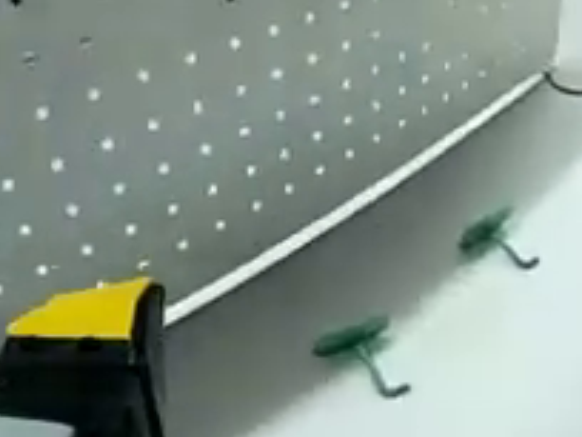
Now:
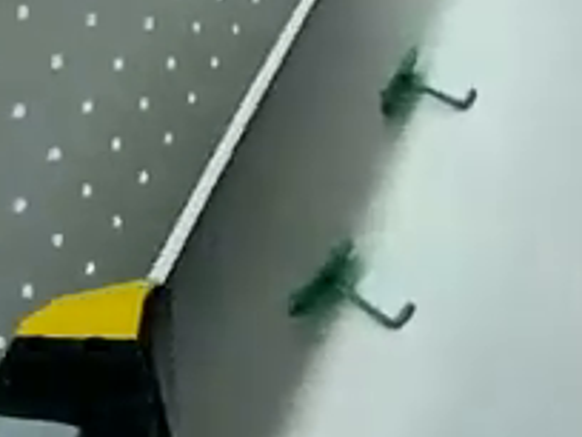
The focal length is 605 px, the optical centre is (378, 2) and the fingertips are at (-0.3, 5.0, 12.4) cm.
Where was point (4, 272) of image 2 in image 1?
[80, 227]
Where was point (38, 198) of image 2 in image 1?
[133, 194]
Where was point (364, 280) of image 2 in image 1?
[383, 353]
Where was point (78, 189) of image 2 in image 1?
[166, 206]
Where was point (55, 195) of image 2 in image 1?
[147, 200]
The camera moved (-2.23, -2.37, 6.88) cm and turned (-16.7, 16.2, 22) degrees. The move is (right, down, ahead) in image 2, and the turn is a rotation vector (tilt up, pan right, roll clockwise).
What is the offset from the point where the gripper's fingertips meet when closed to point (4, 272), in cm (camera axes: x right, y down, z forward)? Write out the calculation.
Same point in image 1: (80, 227)
Lens distortion: too large to triangulate
Estimated depth: about 17.8 cm
Right of the camera: about -14.0 cm
Down from the camera: about 10.1 cm
From the fingertips = (right, down, depth) - fingertips = (-14.0, 10.1, 17.8) - (-0.3, 5.0, 12.4) = (-13.7, 5.1, 5.4) cm
Between the fingers? no
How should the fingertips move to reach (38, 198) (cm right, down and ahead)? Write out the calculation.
Same point in image 1: (133, 194)
Lens distortion: too large to triangulate
Estimated depth: about 19.9 cm
Right of the camera: about -13.2 cm
Down from the camera: about 7.6 cm
From the fingertips = (right, down, depth) - fingertips = (-13.2, 7.6, 19.9) - (-0.3, 5.0, 12.4) = (-12.9, 2.6, 7.5) cm
Between the fingers? no
